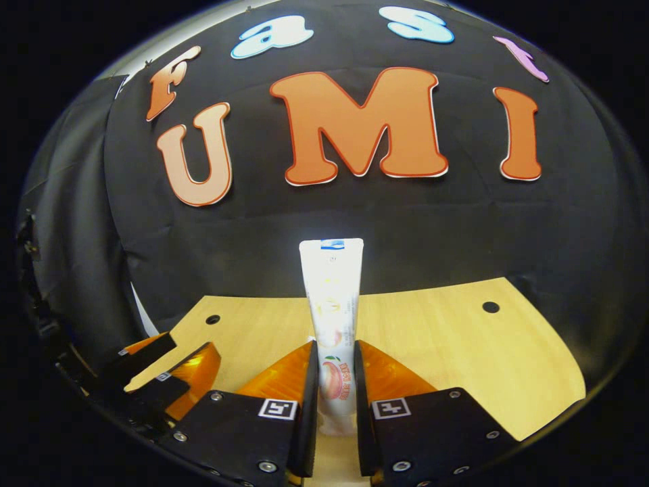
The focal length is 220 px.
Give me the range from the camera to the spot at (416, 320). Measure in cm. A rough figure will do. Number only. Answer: 47
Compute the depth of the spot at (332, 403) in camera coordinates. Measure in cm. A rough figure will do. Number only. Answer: 11
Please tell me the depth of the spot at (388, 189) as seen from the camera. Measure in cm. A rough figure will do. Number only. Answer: 46
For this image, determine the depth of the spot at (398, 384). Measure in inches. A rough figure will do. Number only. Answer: 3
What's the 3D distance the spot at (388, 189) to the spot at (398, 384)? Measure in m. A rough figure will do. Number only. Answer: 0.45
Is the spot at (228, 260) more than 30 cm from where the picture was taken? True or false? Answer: True.
